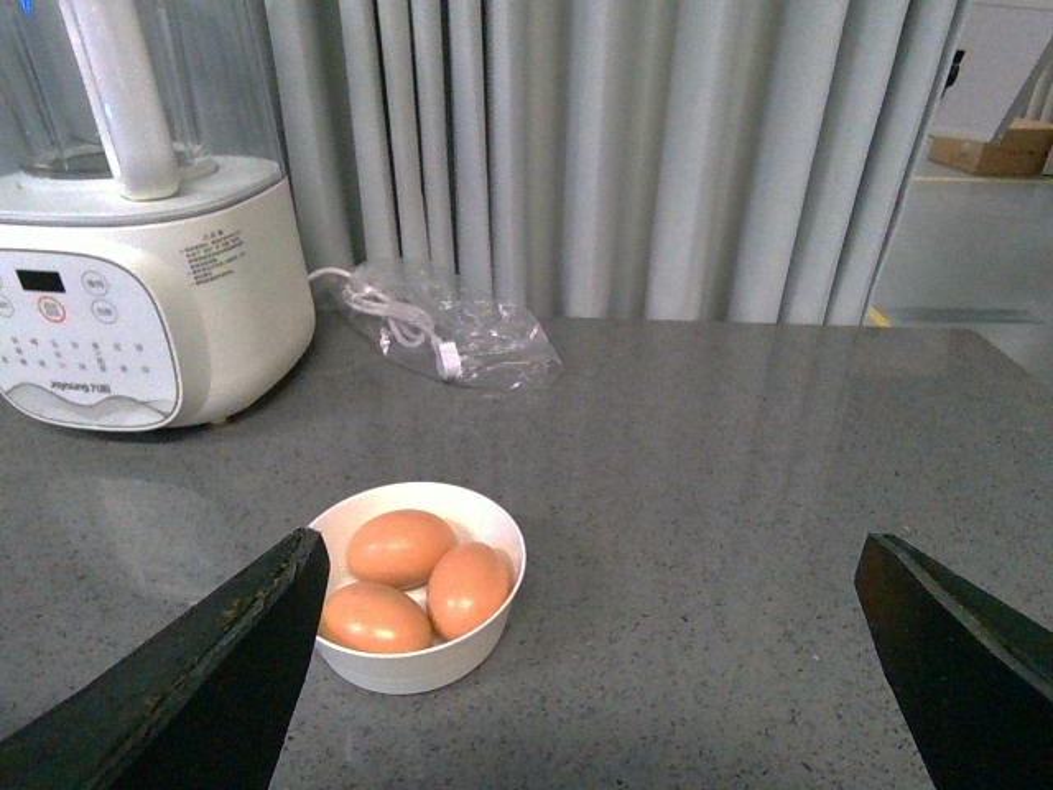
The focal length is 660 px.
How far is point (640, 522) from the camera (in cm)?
41.8
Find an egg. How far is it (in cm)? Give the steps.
Pixel: (397, 550)
Edges: (353, 538), (442, 555)
Size in the image = √((442 - 353)² + (555 - 538)²) = 91 px
Actual size ≈ 4.9 cm
Distance = focal length × actual size / size in the image = 660 × 4.9 / 91 = 35.5 cm
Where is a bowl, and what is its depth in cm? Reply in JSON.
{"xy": [477, 517], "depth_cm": 36.6}
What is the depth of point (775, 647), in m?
0.334
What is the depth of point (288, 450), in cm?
48.7
